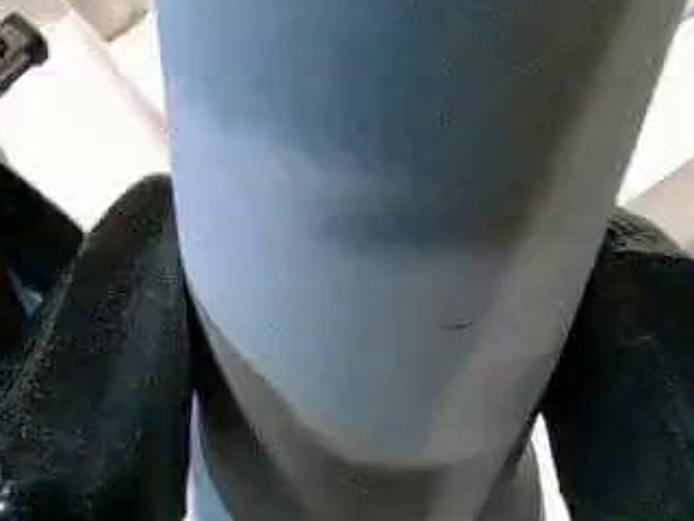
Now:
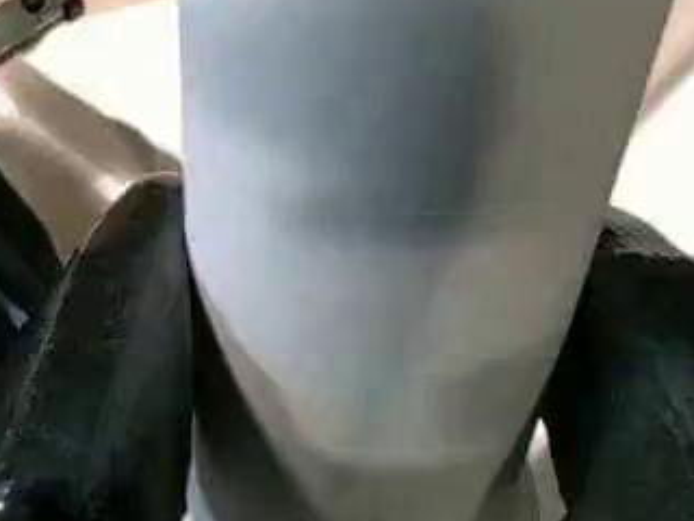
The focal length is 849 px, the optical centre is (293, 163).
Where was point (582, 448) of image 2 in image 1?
on the gripper
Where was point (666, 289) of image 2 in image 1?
on the gripper
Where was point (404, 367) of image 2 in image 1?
moved
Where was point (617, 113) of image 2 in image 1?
on the gripper
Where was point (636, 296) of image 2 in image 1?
on the gripper
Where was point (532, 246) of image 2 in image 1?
on the gripper
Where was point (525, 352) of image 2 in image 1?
on the gripper
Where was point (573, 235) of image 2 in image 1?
on the gripper
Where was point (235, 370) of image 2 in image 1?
on the gripper
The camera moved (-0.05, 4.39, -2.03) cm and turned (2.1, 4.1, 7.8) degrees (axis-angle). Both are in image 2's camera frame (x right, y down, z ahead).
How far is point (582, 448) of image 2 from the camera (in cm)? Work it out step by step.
Same point in image 1: it moves with the camera, so can't triangulate
Depth ≈ 8.6 cm
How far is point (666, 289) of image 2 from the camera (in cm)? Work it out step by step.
Same point in image 1: it moves with the camera, so can't triangulate
Depth ≈ 7.9 cm
